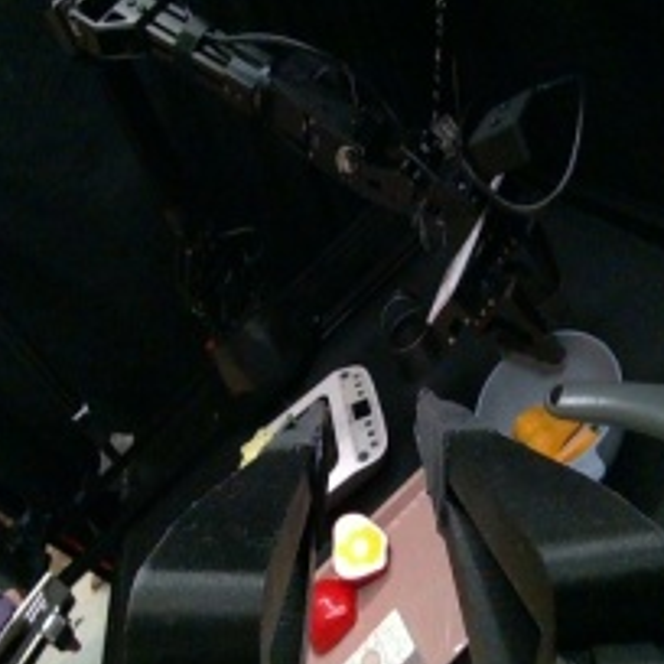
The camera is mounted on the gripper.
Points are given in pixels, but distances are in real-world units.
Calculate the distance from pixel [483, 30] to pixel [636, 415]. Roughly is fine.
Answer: 53 centimetres
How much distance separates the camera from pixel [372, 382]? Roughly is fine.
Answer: 66 centimetres
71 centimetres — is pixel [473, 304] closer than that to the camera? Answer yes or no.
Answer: yes
